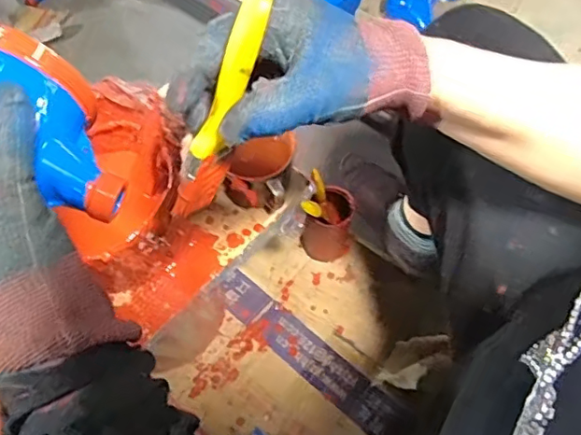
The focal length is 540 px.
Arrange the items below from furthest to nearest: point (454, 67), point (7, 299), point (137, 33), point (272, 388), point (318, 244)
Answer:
point (137, 33), point (318, 244), point (272, 388), point (454, 67), point (7, 299)

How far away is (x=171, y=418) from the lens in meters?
0.24

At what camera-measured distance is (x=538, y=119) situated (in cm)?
34.0

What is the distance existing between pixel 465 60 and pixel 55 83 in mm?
235

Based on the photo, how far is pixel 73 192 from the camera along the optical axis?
270 mm

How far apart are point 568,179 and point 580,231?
0.276ft

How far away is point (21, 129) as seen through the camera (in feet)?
0.77

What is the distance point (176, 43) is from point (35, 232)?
1036mm

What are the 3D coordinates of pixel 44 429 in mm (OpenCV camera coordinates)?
(-100, 86, 214)

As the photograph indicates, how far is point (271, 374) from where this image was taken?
2.579 feet

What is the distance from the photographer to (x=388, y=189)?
35.05 inches

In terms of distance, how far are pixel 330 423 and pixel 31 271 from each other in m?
0.62

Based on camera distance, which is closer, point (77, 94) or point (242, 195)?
point (77, 94)

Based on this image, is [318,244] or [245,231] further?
[318,244]

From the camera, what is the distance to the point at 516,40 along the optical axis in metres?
0.48

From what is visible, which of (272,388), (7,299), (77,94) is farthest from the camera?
(272,388)

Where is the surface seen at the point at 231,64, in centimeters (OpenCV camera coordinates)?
(-3.0, -7.8, 27.5)

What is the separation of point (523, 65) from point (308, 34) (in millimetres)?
154

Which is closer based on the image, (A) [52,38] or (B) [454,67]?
(B) [454,67]

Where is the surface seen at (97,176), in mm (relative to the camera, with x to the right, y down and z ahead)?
(-101, -21, 277)

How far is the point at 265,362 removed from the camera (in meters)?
0.80

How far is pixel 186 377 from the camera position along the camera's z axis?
2.563 ft

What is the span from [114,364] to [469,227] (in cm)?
34.6
